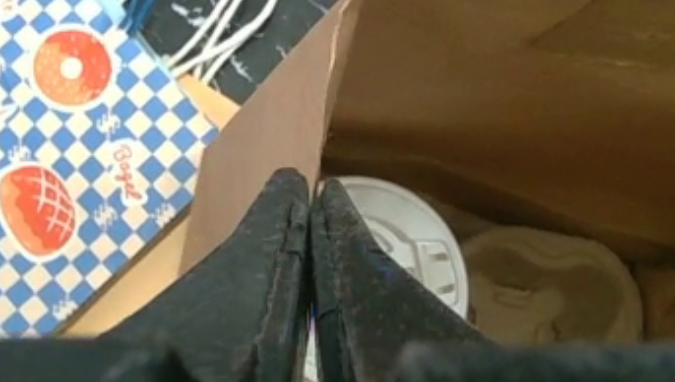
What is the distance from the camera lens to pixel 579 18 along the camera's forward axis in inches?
8.25

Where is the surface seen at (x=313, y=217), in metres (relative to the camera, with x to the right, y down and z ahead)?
(-0.003, 0.003, 0.121)

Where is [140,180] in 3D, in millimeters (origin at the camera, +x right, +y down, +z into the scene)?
(-107, -7, 464)

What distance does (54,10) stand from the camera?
1.554 ft

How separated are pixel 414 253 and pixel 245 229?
229 millimetres

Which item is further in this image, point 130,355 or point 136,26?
point 136,26

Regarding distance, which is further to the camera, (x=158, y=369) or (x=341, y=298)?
(x=341, y=298)

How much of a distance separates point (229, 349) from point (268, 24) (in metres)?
0.46

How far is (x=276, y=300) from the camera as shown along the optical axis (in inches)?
3.54

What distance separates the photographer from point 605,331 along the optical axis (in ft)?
1.35

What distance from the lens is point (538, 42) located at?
0.22m

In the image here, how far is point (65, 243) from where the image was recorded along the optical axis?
46.2 cm

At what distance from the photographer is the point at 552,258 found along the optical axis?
0.41m

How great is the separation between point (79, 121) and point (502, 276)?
0.791 ft

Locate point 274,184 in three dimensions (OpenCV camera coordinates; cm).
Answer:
(-1.0, -0.1, 13.4)

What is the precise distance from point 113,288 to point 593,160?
0.28 m

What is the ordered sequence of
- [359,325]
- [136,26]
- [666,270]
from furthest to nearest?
[136,26]
[666,270]
[359,325]

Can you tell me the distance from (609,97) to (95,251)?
29.9cm

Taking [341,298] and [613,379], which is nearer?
[613,379]

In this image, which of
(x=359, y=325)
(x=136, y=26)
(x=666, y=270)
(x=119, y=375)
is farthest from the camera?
(x=136, y=26)

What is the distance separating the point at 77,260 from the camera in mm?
459

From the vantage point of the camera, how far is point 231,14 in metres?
0.49

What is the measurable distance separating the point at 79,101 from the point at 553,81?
0.989ft
